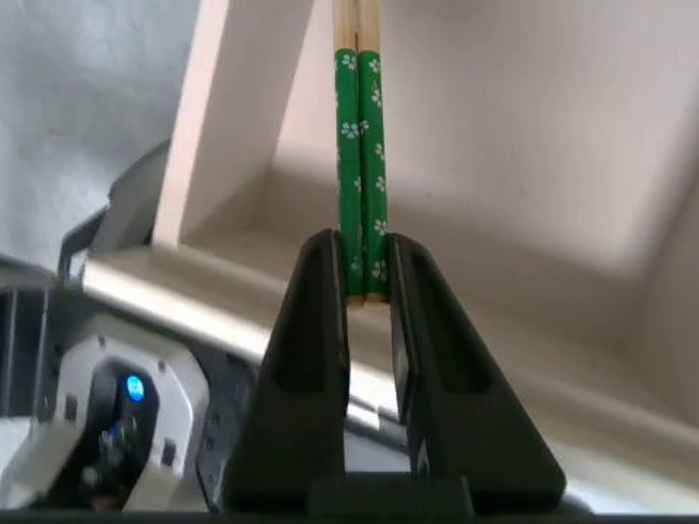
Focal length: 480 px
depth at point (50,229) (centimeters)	97.8
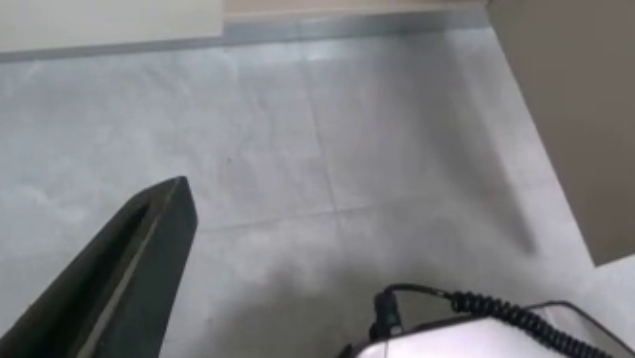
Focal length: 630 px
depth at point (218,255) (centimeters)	85.2
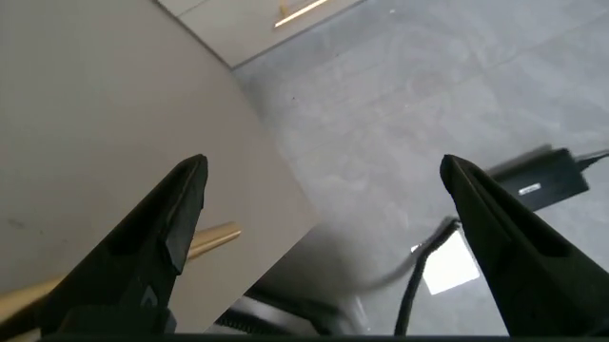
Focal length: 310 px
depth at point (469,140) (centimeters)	72.6
